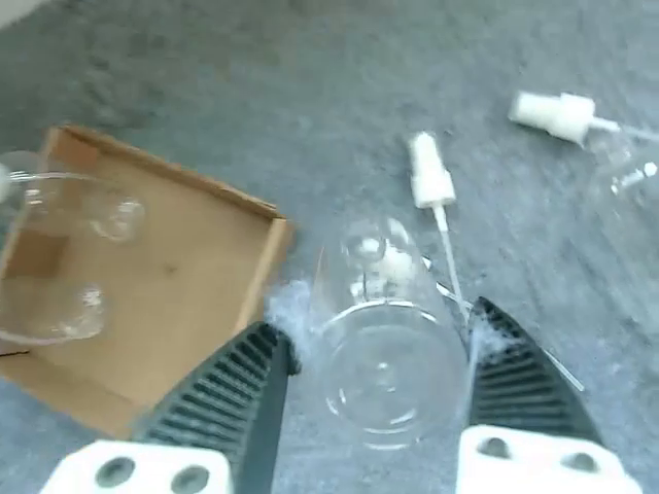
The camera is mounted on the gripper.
Q1. Compare the depth of the spot at column 124, row 397 and the spot at column 360, row 372. Which is farther? Reply in plain English.
A1. The spot at column 124, row 397 is further.

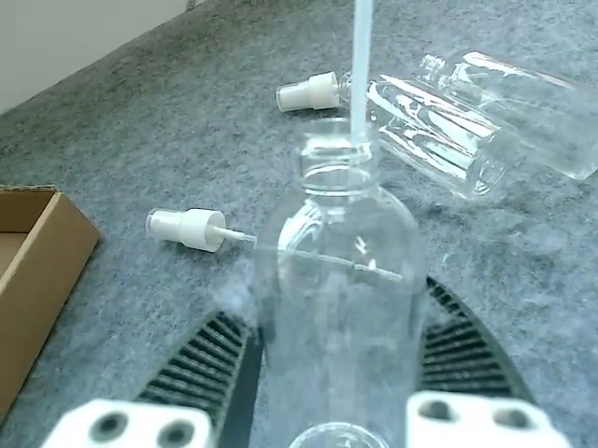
Q2. Compare the depth of the cardboard box at column 37, row 248 and the spot at column 339, row 100. Which is farther? Reply in plain English.
A2. The spot at column 339, row 100 is further.

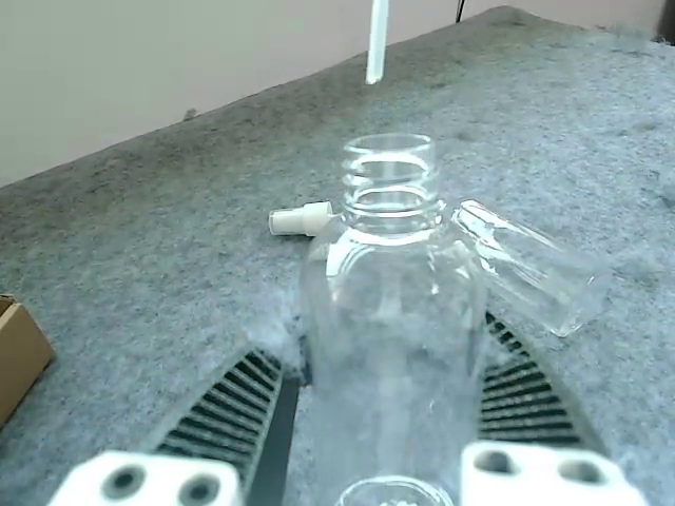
Q3. Compare the depth of the spot at column 64, row 414 and the spot at column 205, row 432. Which is farther? Reply in plain English.
A3. The spot at column 64, row 414 is further.

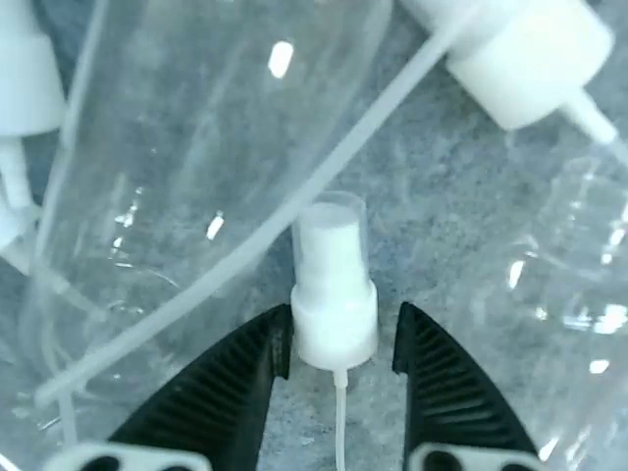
Q4. Compare the depth of the spot at column 9, row 346 and the counter at column 432, row 206. Which is farther? Reply in plain English.
A4. The spot at column 9, row 346 is further.

